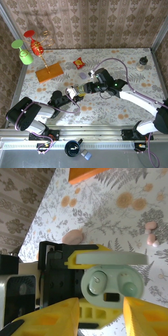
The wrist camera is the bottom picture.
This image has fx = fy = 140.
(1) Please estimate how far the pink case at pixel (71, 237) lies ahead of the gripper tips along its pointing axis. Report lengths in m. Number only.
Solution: 0.257
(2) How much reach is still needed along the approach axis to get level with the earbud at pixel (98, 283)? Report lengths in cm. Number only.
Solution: 3.1
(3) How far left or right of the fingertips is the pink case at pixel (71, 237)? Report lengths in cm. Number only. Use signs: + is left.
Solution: 7.0
